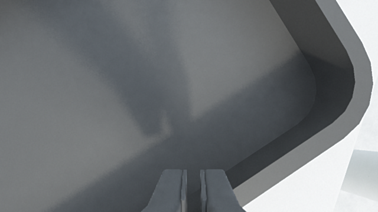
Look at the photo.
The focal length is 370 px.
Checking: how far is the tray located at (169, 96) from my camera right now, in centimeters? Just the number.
16.9
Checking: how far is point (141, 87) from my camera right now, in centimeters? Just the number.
16.8
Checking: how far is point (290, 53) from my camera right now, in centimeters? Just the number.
17.7
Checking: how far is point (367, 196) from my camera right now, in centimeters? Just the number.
65.6
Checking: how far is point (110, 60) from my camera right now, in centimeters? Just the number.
16.7
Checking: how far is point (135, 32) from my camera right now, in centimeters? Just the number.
16.9
